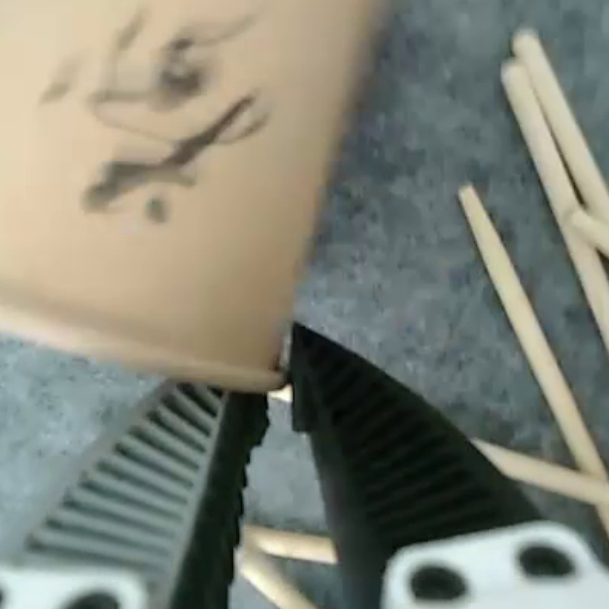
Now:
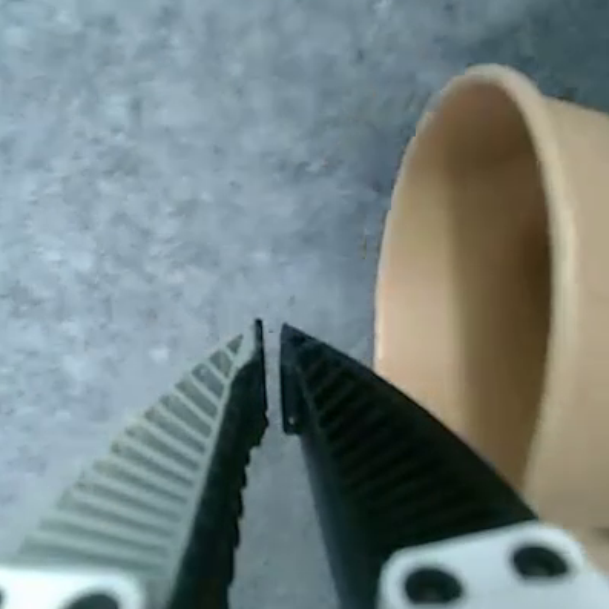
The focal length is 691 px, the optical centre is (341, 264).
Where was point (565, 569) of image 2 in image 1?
on the gripper
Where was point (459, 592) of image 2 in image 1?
on the gripper
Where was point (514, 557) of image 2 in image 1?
on the gripper
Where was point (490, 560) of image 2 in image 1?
on the gripper
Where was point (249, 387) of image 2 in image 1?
on the gripper
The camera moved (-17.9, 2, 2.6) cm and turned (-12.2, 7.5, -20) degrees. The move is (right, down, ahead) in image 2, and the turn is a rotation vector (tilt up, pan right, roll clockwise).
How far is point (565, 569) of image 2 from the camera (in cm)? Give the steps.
In image 1: it moves with the camera, so can't triangulate
Estimated depth ≈ 7.5 cm
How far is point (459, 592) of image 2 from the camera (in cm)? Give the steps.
In image 1: it moves with the camera, so can't triangulate
Estimated depth ≈ 7.3 cm
